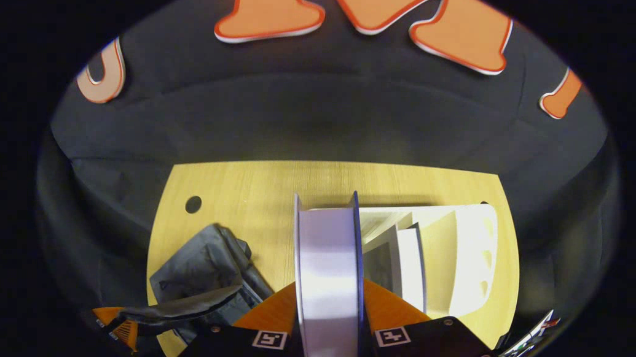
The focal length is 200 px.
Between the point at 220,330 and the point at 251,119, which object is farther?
the point at 251,119

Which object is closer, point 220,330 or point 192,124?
point 220,330

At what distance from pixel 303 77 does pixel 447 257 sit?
15.23 inches

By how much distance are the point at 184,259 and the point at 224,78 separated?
0.42 m

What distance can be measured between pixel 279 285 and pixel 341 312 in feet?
1.10

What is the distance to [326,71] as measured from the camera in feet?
0.73

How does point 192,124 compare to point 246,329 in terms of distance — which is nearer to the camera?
point 246,329

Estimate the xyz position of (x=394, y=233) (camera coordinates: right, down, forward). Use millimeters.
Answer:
(87, 69, 201)

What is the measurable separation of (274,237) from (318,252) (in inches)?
13.42

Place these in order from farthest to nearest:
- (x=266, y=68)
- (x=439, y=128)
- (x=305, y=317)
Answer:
(x=439, y=128)
(x=266, y=68)
(x=305, y=317)

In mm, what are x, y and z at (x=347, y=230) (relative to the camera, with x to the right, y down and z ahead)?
(18, 35, 114)

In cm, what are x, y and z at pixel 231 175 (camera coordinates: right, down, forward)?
(-24.1, -1.6, 51.7)

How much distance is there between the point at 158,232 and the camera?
16.11 inches

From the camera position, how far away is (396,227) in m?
0.20

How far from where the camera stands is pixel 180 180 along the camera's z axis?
1.672 ft

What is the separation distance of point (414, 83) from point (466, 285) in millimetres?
373

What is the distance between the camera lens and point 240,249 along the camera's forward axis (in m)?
0.38

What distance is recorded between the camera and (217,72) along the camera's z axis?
0.21 m

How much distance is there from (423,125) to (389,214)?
0.21m

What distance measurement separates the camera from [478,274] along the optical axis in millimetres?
215

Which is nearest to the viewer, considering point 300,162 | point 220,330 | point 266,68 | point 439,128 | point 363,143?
point 220,330

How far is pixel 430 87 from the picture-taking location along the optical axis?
0.730ft

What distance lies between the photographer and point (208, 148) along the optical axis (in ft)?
1.41
